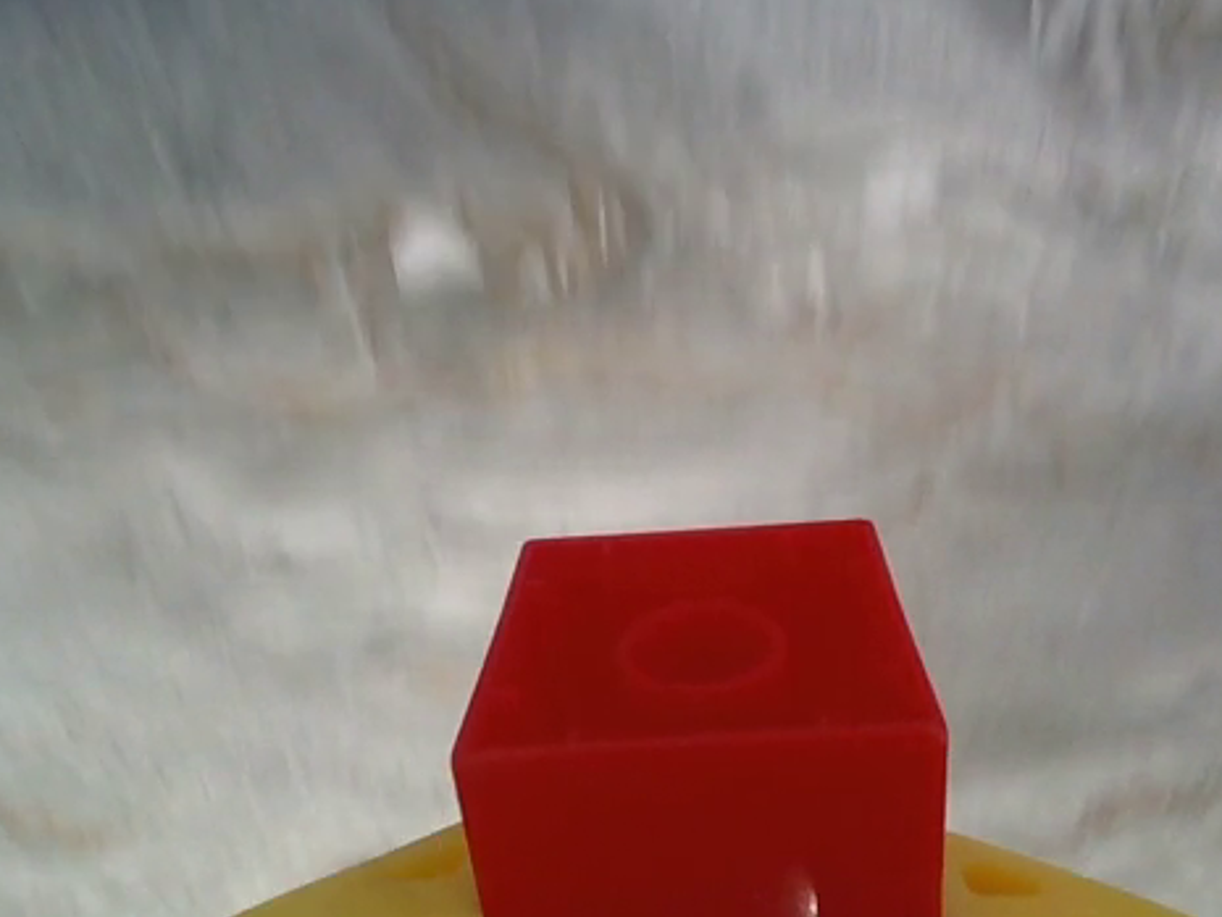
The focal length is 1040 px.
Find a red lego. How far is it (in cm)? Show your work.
Pixel: (702, 742)
Edge pixels: (466, 825), (942, 825)
Size in pixels = 942 − 466 = 476 px
True size ≈ 3.0 cm
Depth = focal length × true size / size in pixels = 1040 × 3.0 / 476 = 6.6 cm
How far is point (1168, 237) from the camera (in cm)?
31.9
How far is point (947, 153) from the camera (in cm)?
29.8
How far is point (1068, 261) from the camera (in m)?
0.31
